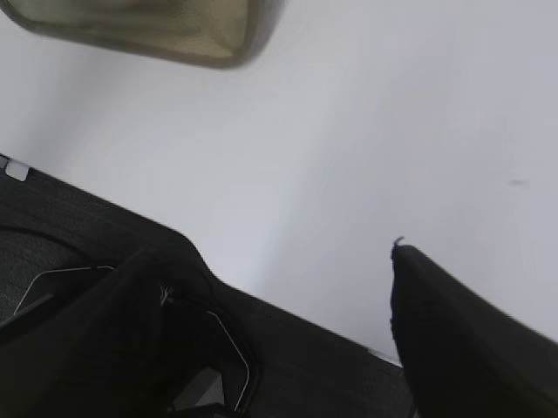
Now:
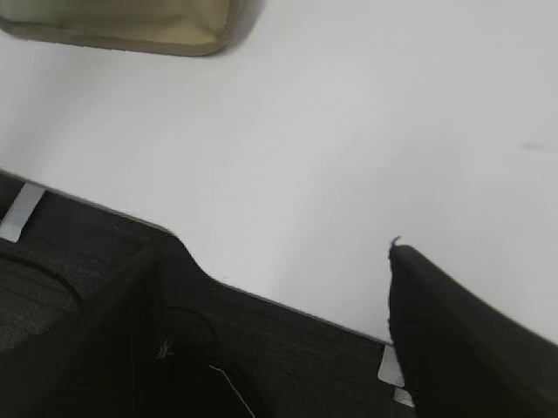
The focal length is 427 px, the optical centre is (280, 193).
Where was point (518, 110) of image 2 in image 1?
[511, 147]
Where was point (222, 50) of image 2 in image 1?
[239, 63]
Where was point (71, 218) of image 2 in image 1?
hidden
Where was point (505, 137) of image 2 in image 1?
[494, 173]
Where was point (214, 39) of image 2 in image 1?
[231, 54]
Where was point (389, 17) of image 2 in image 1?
[402, 40]
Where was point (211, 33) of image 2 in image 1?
[229, 48]
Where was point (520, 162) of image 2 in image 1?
[505, 199]
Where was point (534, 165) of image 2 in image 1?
[517, 203]
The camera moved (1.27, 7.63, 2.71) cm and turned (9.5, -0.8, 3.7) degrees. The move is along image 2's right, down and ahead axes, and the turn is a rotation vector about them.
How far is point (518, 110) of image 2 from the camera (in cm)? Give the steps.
In image 1: (511, 147)
Lens distortion: small
Without the rotation = (511, 147) rotated by (-9.5, 0.8, -3.7) degrees = (516, 203)
Shift in y = 203 − 110 = 93 px
Pixels from centre = 203 − 193 = 10 px
Depth = (focal length × move down − pixels from centre × move ahead) ÷ shift = (427 × 7.63 − 10 × 2.71) ÷ 93 = (3258.01 − 27.1) ÷ 93 = 3230.91 ÷ 93 = 34.7 cm
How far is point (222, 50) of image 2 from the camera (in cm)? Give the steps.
In image 1: (239, 63)
Lens distortion: small
Without the rotation = (239, 63) rotated by (-9.5, 0.8, -3.7) degrees = (241, 140)
Shift in y = 140 − 50 = 90 px
Pixels from centre = 140 − 193 = -53 px
Depth = (focal length × move down − pixels from centre × move ahead) ÷ shift = (427 × 7.63 − (-53) × 2.71) ÷ 90 = (3258.01 − (-143.63)) ÷ 90 = 3401.64 ÷ 90 = 37.8 cm
